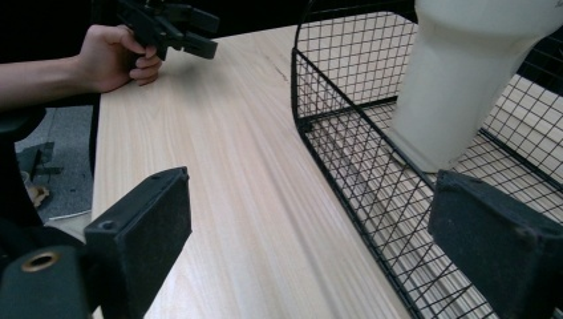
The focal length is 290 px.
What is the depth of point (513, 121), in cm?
35.7
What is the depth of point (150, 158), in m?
0.321
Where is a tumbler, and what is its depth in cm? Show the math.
Location: (465, 80)
Opposite edges: (418, 28), (501, 92)
Span in the image = sqrt((501 - 418)**2 + (92 - 28)**2) = 105 px
Actual span ~ 8.2 cm
Depth = focal length * actual span / span in the image = 290 * 8.2 / 105 = 22.6 cm
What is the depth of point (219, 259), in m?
0.236
